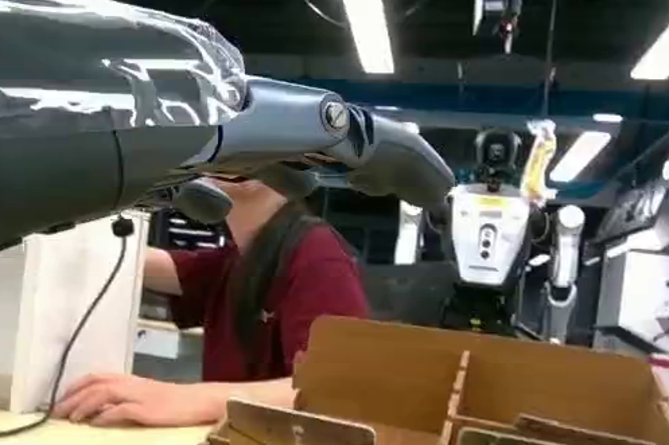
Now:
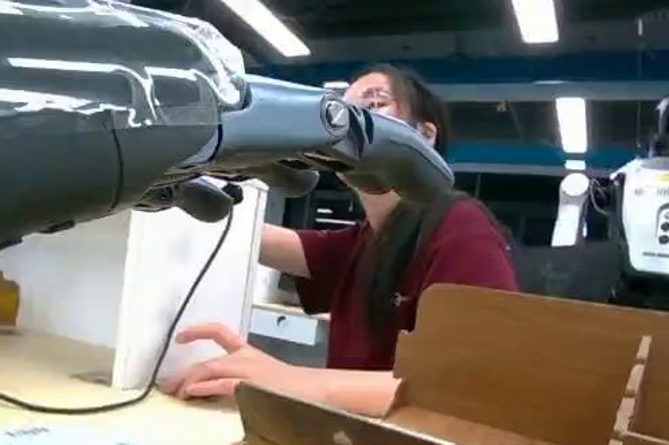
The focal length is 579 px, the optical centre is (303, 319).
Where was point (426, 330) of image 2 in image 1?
[316, 351]
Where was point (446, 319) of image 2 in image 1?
[330, 342]
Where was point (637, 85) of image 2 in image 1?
[458, 115]
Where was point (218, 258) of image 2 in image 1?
[115, 282]
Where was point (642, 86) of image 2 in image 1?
[462, 116]
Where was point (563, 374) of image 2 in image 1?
[413, 379]
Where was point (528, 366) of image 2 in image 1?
[389, 375]
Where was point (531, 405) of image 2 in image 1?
[392, 403]
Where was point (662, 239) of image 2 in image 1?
[484, 254]
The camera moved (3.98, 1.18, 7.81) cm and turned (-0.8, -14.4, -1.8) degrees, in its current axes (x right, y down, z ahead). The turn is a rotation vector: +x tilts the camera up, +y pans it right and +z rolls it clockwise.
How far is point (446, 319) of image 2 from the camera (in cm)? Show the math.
Same point in image 1: (330, 342)
Lens distortion: small
Without the rotation = (330, 342) rotated by (0.8, 14.4, 1.8) degrees = (480, 338)
Disparity in x = 480 - 446 = 34 px
Pixels from centre = 480 - 303 = 177 px
Depth = (focal length * move right - pixels from centre * move ahead) / disparity = (579 * 3.98 - 177 * 7.81) / 34 = (2304.42 - 1382.37) / 34 = 922.05 / 34 = 27.1 cm
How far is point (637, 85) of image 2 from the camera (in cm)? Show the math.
Same point in image 1: (458, 115)
Lens distortion: small
Without the rotation = (458, 115) rotated by (0.8, 14.4, 1.8) degrees = (638, 91)
Disparity in y = 91 - 85 = 6 px, too small to triangulate
Depth ≈ 324.5 cm
